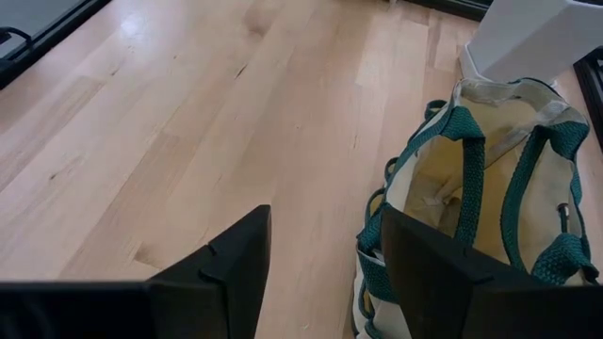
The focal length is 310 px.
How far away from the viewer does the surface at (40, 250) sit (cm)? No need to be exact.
Close to 25 cm.

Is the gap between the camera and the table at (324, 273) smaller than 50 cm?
yes

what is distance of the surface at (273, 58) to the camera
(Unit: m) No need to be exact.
Depth: 0.42 m.

